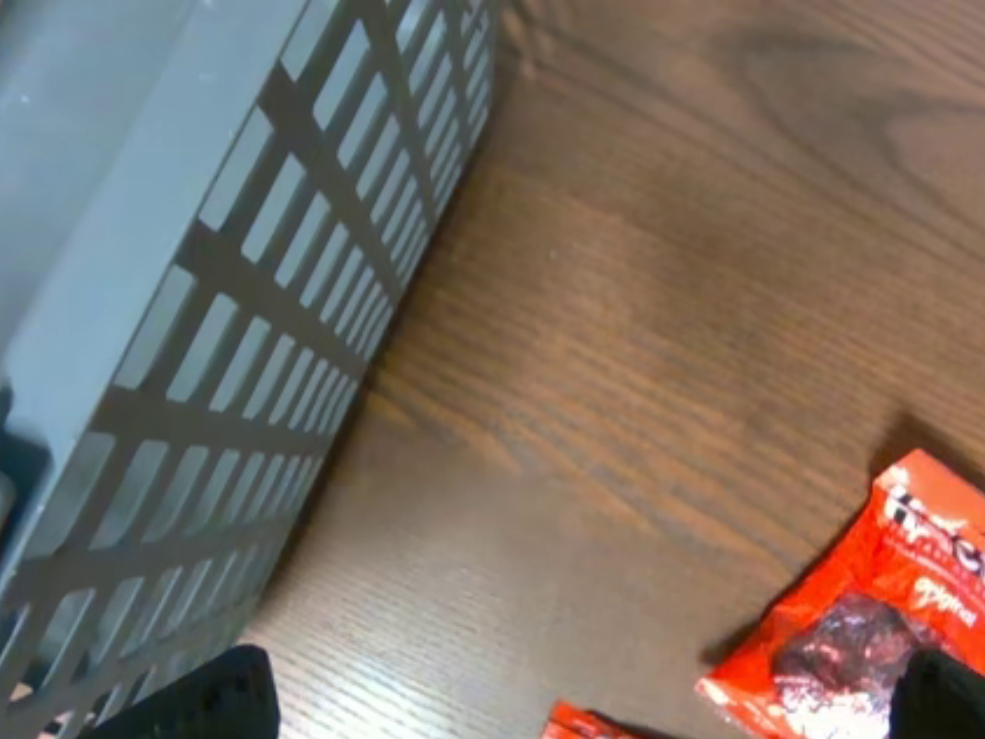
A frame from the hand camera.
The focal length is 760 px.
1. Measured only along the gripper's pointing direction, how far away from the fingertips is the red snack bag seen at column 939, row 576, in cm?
21.1 cm
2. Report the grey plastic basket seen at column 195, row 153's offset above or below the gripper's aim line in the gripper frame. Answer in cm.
up by 5.8 cm
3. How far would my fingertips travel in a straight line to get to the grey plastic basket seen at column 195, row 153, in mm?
101 mm
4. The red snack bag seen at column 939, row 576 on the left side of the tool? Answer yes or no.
no
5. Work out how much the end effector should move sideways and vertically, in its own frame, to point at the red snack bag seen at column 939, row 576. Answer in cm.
right by 16.6 cm, down by 14.5 cm
